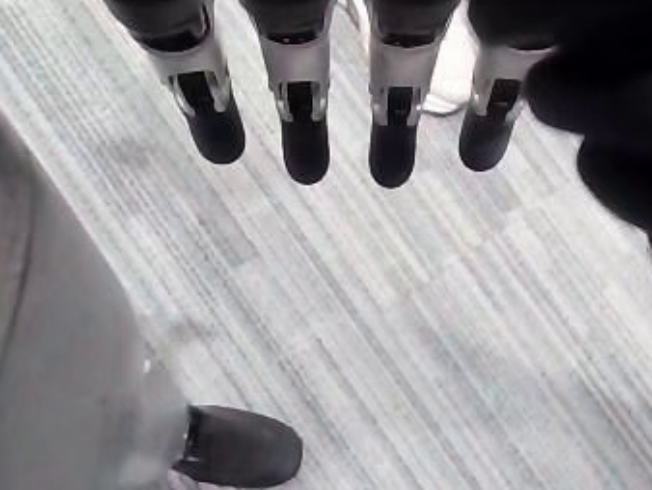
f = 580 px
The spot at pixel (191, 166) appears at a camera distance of 61.9 centimetres.
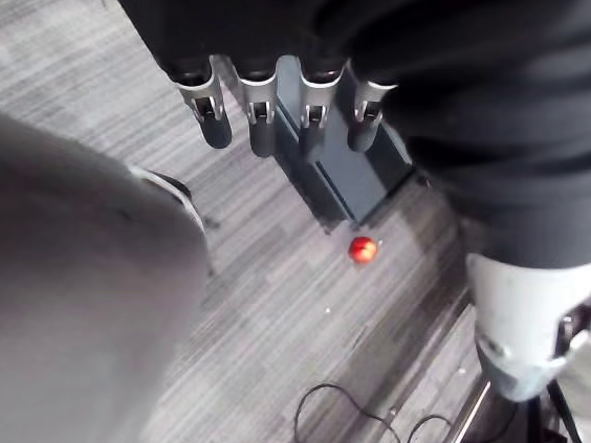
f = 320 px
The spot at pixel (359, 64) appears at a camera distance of 7.1 centimetres.
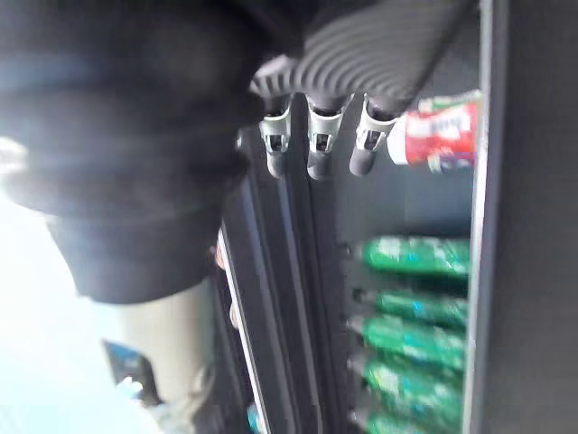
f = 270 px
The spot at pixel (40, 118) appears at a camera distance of 4.5 centimetres.
